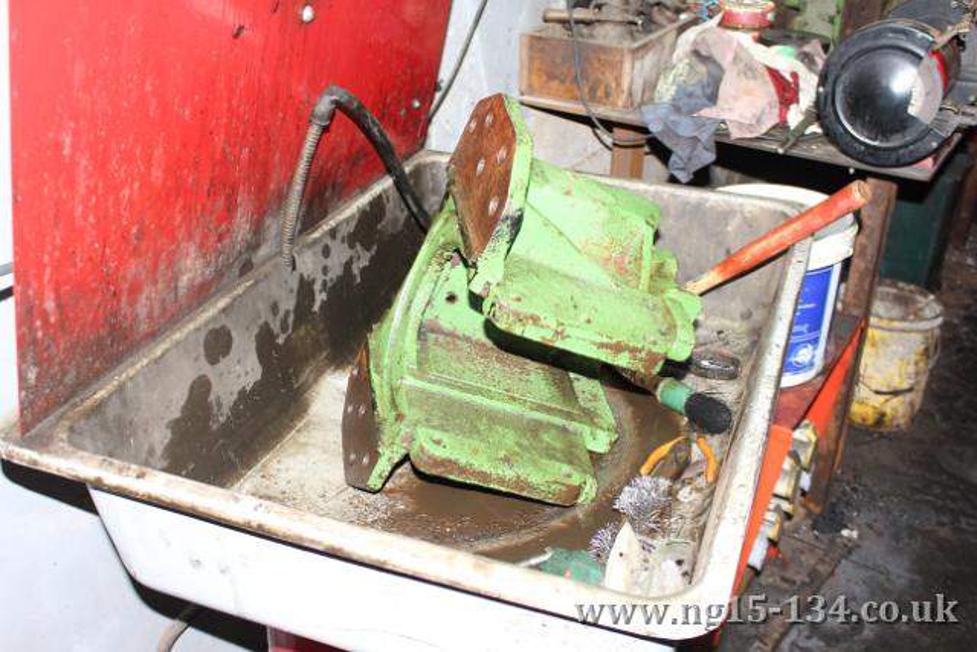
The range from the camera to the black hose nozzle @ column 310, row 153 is 178 cm.
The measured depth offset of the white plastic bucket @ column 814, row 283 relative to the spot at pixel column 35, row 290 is 67 cm.
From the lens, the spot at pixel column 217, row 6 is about 152 cm away.
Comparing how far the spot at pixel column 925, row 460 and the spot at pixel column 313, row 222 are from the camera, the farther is the spot at pixel column 925, row 460.
